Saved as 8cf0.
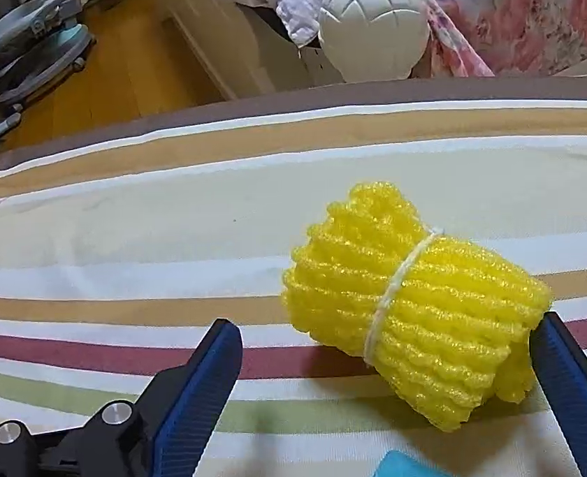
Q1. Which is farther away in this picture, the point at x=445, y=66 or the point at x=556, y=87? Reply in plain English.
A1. The point at x=445, y=66.

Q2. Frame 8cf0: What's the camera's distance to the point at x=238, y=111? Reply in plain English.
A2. The point at x=238, y=111 sits about 23.0 cm away.

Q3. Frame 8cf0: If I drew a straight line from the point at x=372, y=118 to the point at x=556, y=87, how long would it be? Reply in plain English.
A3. About 11.0 cm.

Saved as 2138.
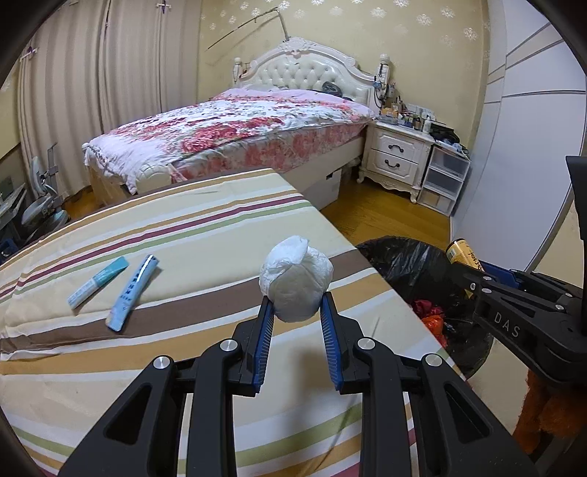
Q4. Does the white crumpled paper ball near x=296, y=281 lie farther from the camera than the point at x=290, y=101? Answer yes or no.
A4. no

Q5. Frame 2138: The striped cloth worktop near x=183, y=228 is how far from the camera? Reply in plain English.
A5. It's about 26.1 cm away.

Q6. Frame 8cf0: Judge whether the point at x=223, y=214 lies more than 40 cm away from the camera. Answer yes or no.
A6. no

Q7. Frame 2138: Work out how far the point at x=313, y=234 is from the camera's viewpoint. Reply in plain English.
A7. It's 25.8 cm away.

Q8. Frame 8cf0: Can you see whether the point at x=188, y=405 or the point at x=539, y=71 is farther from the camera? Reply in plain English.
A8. I'd go with the point at x=539, y=71.

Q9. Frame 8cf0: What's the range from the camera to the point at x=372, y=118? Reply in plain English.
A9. The depth is 20.6 cm.

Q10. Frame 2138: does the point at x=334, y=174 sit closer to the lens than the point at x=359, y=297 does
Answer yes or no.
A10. no

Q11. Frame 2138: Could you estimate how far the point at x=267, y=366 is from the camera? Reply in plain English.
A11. 14.4 cm from the camera.

